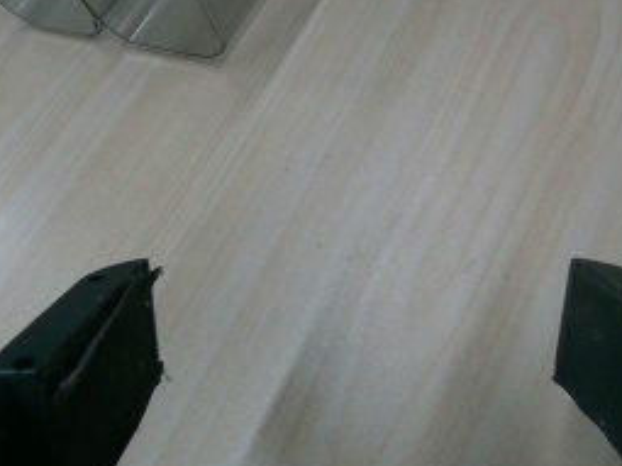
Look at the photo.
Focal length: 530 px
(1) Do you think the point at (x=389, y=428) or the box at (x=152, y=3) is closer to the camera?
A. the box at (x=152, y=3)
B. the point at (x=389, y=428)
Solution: B
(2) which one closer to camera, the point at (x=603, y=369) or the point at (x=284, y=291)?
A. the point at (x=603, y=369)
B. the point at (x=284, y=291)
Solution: A
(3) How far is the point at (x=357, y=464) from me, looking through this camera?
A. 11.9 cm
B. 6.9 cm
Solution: A
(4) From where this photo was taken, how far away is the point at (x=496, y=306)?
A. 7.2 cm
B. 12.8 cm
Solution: B
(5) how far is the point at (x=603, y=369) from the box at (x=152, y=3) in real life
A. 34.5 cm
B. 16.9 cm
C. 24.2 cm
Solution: B
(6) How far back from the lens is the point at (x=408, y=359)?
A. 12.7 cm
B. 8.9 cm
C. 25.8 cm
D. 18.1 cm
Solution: A
